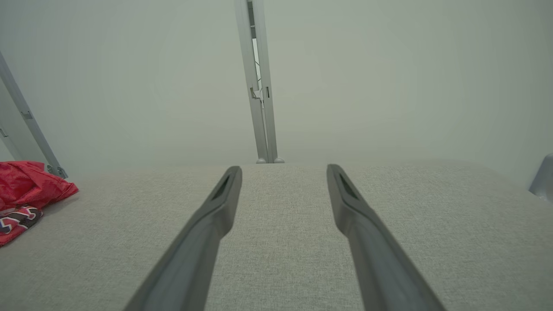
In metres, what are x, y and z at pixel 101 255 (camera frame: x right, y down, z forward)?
(-0.236, 0.136, 0.279)

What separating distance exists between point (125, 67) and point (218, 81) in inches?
13.34

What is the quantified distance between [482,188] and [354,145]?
0.409 metres

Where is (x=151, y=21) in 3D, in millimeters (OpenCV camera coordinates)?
(-394, -418, 655)

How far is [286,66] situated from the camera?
0.660m

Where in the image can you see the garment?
(25,194)

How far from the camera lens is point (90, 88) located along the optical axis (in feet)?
2.546

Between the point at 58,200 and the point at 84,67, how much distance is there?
57.9cm

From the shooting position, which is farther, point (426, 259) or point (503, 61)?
point (503, 61)

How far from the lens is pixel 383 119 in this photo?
2.251 feet

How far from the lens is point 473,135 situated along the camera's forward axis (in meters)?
0.668

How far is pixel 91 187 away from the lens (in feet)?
1.509

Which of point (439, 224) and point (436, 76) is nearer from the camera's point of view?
point (439, 224)

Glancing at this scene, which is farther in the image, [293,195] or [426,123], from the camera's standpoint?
[426,123]

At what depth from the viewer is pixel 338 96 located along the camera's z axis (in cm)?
67.6

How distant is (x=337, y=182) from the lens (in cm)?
9.6

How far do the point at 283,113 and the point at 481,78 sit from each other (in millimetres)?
589

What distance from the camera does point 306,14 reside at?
1.949 feet
